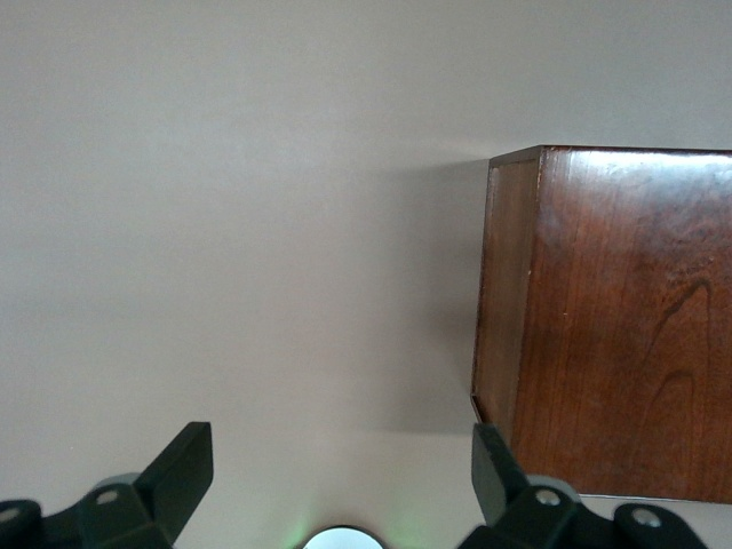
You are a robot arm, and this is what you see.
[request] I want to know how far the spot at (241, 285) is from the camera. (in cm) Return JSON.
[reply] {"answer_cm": 64.9}
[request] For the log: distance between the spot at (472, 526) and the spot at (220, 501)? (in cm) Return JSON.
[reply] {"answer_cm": 41.6}
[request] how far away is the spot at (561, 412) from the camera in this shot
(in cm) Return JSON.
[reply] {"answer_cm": 43.4}
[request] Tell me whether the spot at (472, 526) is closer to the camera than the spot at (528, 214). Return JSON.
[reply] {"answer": false}
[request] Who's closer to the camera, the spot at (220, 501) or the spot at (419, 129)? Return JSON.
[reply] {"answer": "spot at (419, 129)"}
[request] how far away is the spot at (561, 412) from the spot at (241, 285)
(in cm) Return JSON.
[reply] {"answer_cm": 44.9}
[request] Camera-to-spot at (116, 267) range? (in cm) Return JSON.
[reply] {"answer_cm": 65.2}
